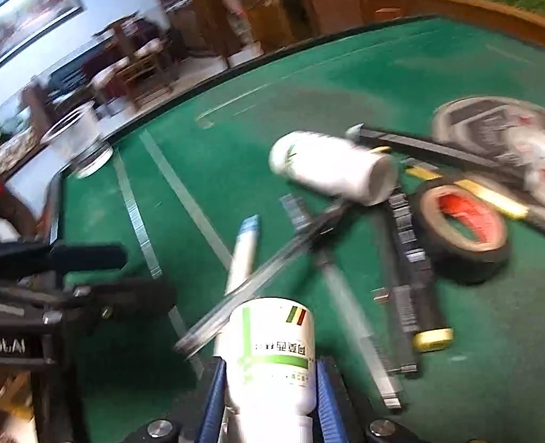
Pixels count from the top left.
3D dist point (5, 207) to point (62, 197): 62 inches.
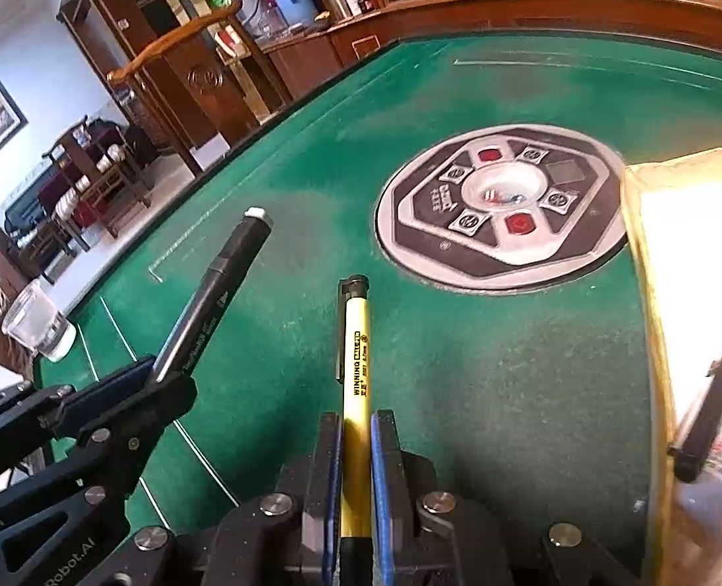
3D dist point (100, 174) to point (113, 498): 134 inches.
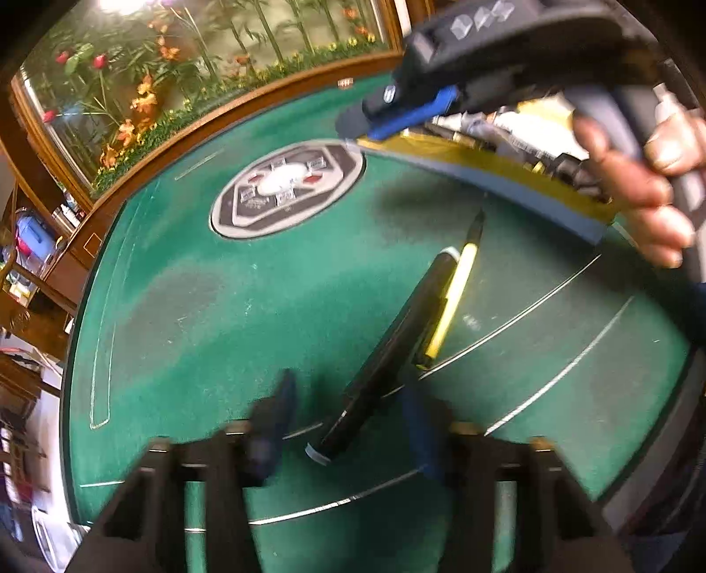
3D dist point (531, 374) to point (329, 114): 19 inches.
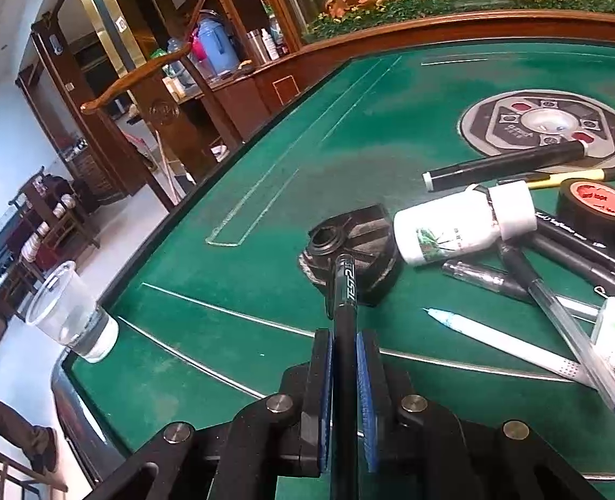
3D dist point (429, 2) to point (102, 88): 143 inches.
